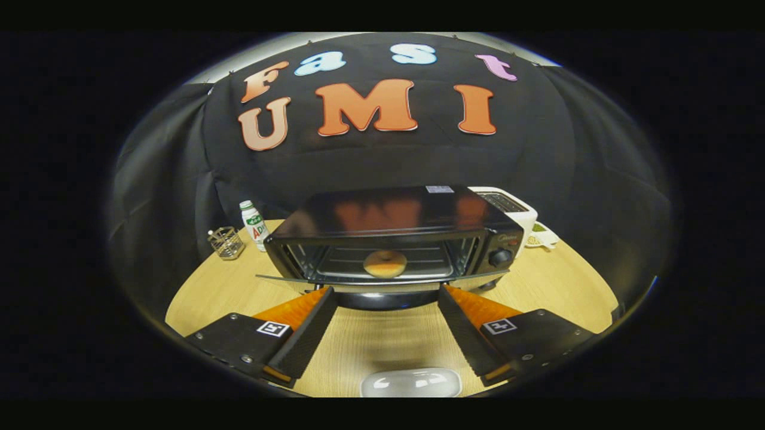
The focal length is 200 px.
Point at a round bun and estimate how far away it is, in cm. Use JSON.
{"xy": [385, 263], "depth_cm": 32.7}
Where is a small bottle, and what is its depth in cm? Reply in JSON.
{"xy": [254, 224], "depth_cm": 46.2}
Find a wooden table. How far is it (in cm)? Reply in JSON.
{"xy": [382, 346], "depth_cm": 26.0}
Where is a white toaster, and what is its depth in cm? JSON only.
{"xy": [515, 207], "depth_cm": 38.5}
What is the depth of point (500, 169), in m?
0.702
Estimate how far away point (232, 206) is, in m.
0.839
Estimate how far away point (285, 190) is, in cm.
81.8
